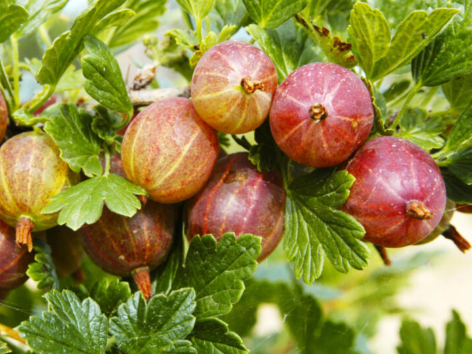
depth reading for the gooseberry at <131, 239> ... 152 mm.
depth reading for the point at <432, 290> ... 174 mm.
depth reading for the green leaf at <321, 225> ... 143 mm.
depth reading for the point at <292, 37> ... 156 mm.
